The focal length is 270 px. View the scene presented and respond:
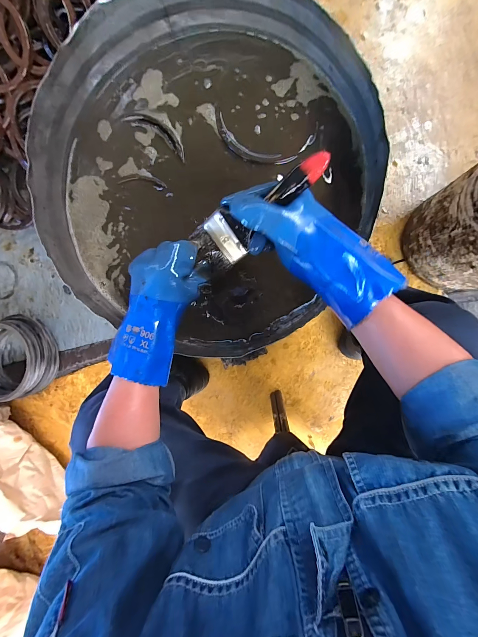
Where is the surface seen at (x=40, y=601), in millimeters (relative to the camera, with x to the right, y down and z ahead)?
(-161, 230, 219)

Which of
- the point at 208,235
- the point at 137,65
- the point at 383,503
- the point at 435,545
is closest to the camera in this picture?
the point at 435,545

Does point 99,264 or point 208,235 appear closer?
point 208,235

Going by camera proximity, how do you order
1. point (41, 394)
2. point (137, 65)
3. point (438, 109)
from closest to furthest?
point (137, 65) < point (438, 109) < point (41, 394)

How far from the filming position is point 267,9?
1.458 feet

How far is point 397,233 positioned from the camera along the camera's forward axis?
725 millimetres

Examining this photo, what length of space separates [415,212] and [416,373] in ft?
1.937

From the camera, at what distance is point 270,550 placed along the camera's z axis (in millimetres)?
215

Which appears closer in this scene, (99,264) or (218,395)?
(99,264)

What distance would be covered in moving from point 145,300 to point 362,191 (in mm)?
402

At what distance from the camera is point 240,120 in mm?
477

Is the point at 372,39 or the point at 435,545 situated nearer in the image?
the point at 435,545

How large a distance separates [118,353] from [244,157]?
0.394 metres

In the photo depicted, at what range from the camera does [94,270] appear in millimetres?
510

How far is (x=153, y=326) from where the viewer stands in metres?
0.341

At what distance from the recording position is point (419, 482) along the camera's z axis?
20.8 centimetres

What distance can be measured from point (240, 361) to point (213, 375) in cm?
10.3

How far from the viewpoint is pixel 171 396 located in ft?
1.530

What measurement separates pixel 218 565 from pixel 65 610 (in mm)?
117

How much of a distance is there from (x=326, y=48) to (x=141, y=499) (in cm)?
68.6

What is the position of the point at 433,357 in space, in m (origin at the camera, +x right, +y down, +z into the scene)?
(0.195, 0.039, 0.270)

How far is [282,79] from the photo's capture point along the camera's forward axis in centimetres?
47.3

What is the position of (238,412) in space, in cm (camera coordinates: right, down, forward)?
(-0.1, 28.2, 80.9)
